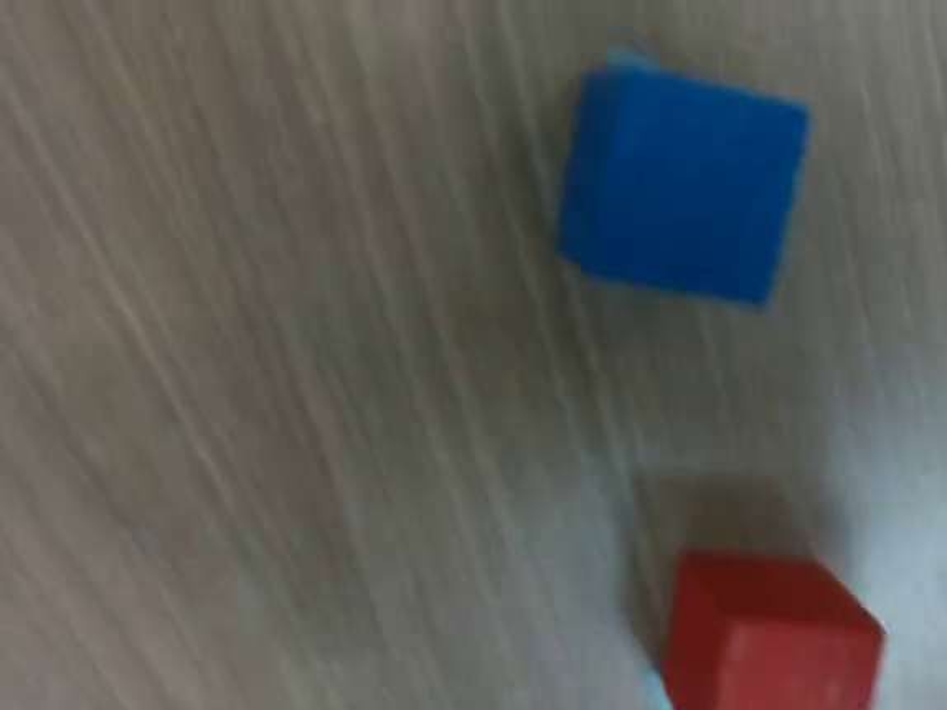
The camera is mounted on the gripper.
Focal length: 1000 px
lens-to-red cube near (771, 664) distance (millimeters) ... 149
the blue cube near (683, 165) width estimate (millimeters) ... 32
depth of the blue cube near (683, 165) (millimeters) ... 127
